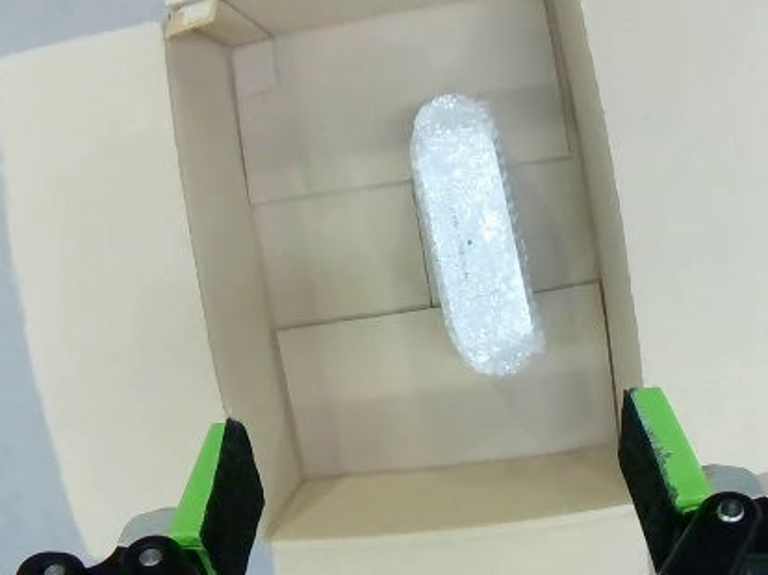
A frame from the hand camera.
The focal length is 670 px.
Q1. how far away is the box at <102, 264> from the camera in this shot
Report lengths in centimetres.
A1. The distance between the lens and the box at <102, 264> is 39.0 cm.

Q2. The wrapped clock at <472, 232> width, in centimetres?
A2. Edge to edge, the wrapped clock at <472, 232> spans 5.3 cm.

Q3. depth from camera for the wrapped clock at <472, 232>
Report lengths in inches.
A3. The depth of the wrapped clock at <472, 232> is 15.5 in.

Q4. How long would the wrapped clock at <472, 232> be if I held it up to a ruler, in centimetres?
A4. Taking its longest dimension, the wrapped clock at <472, 232> measures about 17.6 cm.

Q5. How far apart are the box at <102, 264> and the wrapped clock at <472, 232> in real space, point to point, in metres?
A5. The distance of the box at <102, 264> from the wrapped clock at <472, 232> is about 0.228 m.

